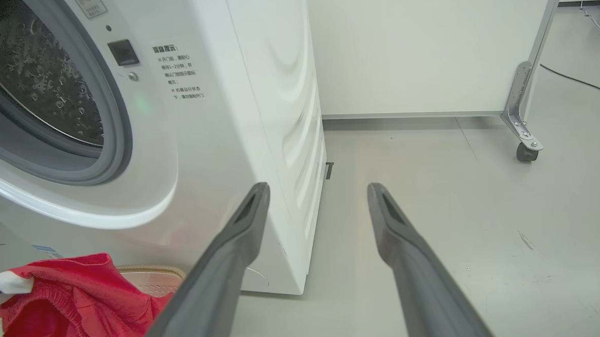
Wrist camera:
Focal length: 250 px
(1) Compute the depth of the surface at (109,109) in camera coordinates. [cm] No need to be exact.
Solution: about 26 centimetres
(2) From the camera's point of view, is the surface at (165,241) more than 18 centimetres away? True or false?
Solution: true
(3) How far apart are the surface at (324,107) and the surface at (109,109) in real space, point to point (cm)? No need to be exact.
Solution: about 69 centimetres
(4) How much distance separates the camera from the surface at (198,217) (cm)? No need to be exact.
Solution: about 34 centimetres
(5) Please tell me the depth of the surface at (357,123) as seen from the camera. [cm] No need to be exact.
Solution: about 95 centimetres
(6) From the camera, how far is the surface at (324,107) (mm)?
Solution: about 869 millimetres
